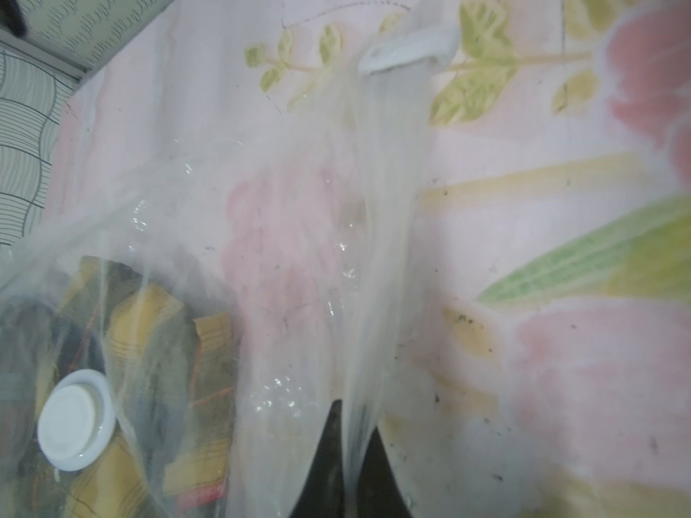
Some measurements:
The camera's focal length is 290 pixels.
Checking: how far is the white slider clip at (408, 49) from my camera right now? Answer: 5.3 in.
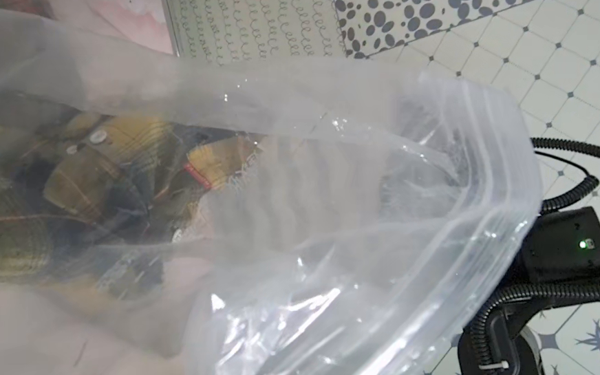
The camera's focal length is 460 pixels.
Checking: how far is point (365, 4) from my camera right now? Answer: 27.6 in.
